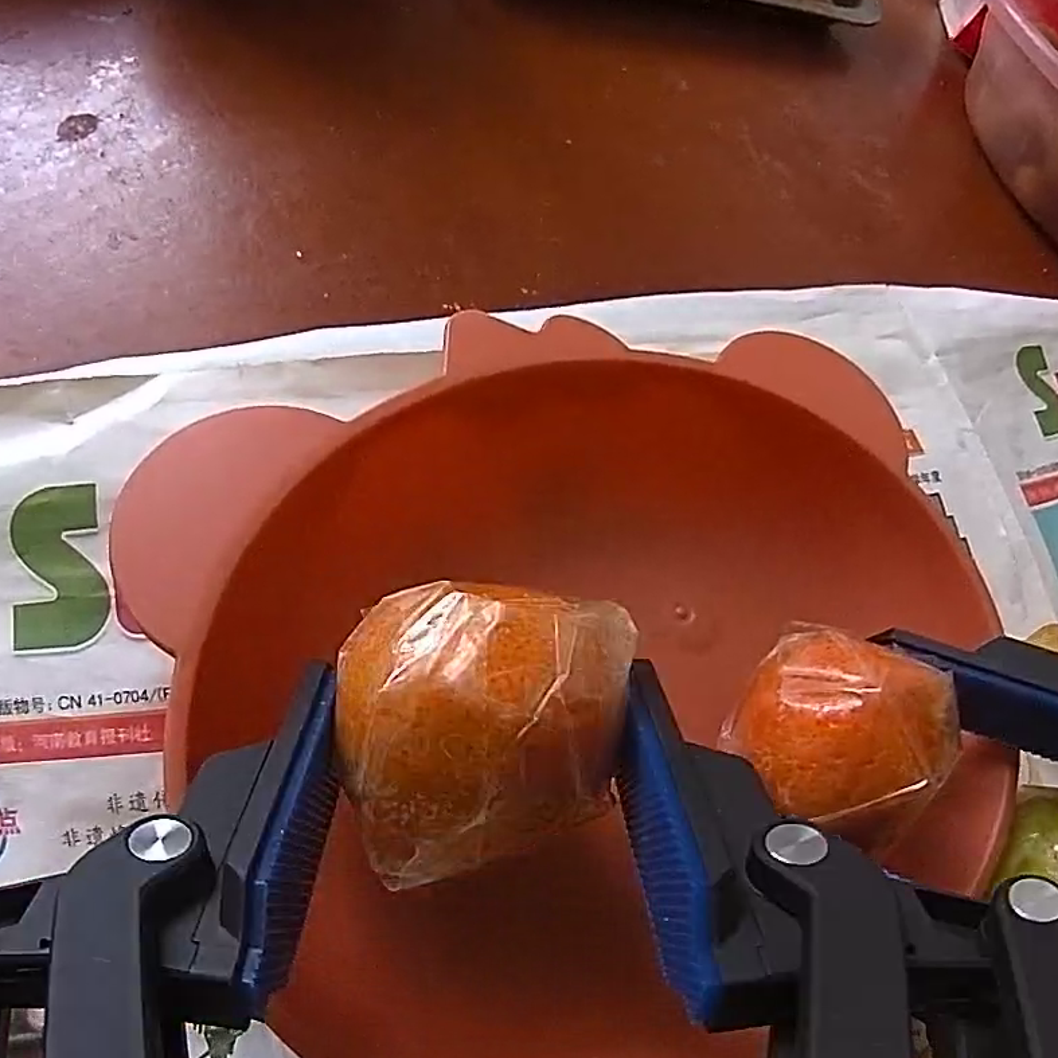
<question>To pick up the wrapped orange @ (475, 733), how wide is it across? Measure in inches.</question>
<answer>1.4 inches</answer>
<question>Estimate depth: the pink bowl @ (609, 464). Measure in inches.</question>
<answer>6.4 inches</answer>
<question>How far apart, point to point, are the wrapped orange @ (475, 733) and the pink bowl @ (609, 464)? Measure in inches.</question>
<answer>3.2 inches</answer>
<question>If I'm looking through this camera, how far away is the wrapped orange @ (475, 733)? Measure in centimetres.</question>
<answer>9.4 centimetres</answer>
